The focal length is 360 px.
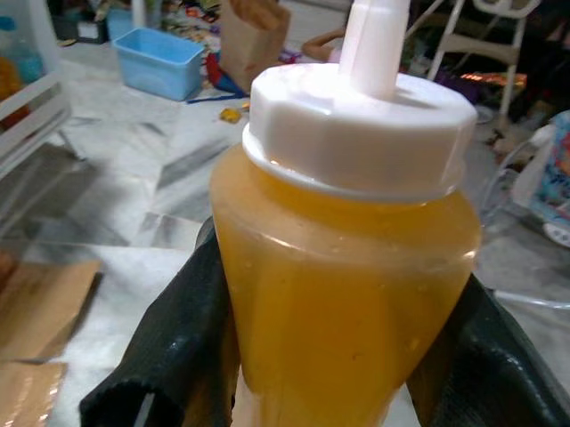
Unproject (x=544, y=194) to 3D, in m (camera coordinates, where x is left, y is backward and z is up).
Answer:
(-0.921, -1.244, 0.056)

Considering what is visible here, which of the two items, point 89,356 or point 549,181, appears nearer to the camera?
point 89,356

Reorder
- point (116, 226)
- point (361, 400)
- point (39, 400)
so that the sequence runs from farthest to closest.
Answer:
point (116, 226) > point (39, 400) > point (361, 400)

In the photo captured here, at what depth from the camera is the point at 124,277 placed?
898 millimetres

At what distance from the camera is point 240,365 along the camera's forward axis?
0.222 ft

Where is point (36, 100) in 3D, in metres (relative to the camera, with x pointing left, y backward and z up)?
(0.541, -0.782, 0.241)

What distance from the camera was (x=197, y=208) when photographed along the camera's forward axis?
109.6 centimetres

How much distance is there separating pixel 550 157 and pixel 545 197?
0.17m

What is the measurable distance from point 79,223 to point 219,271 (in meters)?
1.06

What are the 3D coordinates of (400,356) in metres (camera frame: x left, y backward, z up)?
(-0.020, -0.061, -0.025)

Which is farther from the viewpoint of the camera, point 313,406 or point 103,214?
point 103,214

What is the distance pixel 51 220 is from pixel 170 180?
34.9 centimetres

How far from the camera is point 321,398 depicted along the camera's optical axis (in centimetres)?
6.6

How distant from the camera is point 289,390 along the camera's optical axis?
0.07 m

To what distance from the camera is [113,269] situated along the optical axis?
90.5 centimetres

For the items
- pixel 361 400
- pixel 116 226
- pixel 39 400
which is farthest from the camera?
pixel 116 226

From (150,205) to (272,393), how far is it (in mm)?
1079

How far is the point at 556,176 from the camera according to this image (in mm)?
1305

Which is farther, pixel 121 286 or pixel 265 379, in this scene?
pixel 121 286

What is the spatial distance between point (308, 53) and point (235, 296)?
144.6 centimetres

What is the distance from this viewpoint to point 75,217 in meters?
0.98

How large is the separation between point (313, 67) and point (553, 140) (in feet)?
5.15

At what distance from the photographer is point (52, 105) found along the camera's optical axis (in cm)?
82.1
